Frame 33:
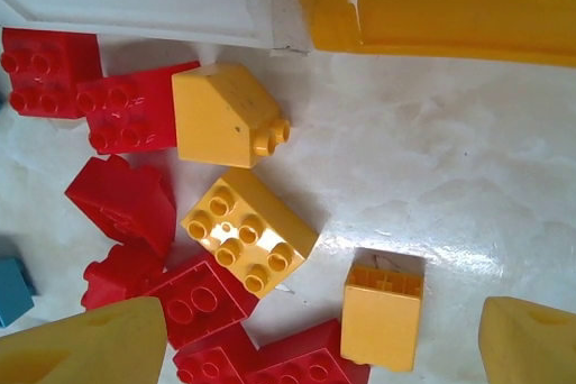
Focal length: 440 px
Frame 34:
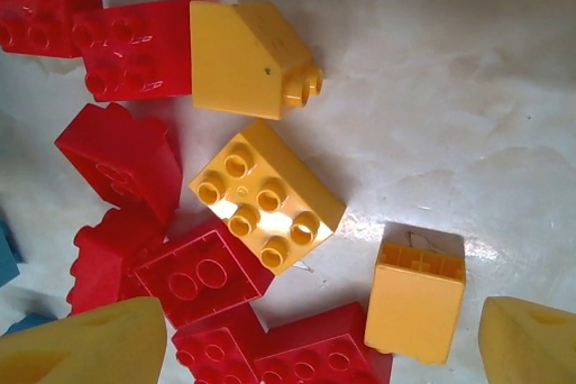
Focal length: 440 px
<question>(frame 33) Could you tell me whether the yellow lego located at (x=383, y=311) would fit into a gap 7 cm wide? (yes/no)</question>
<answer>Yes.</answer>
